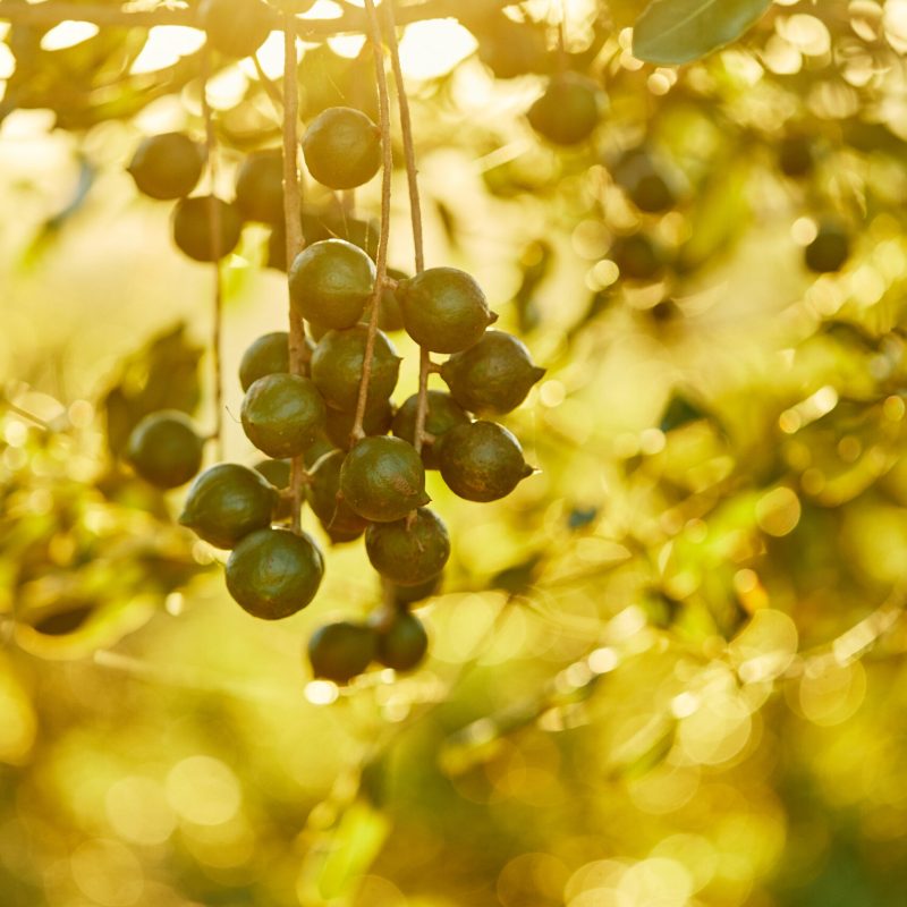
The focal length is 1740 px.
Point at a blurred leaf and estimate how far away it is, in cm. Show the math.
Position in the image: (152, 384)
Edges: (107, 441), (191, 344)
Span in pixels = sqrt((191 - 107)^2 + (441 - 344)^2) = 128 px
Real span ≈ 6.1 cm
Depth = focal length * real span / span in pixels = 1740 * 6.1 / 128 = 82.9 cm
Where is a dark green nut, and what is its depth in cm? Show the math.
Position in the image: (491, 374)
Edges: (448, 386), (543, 369)
Span in pixels = sqrt((543 - 448)^2 + (386 - 369)^2) = 97 px
Real span ≈ 3.2 cm
Depth = focal length * real span / span in pixels = 1740 * 3.2 / 97 = 57.4 cm
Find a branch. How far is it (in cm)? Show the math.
Position in the image: (293, 228)
Edges: (288, 15), (297, 532)
Span in pixels = sqrt((297 - 288)^2 + (532 - 15)^2) = 517 px
Real span ≈ 16.2 cm
Depth = focal length * real span / span in pixels = 1740 * 16.2 / 517 = 54.5 cm
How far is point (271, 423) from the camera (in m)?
0.53
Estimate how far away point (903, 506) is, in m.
0.89
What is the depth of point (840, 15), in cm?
86.5
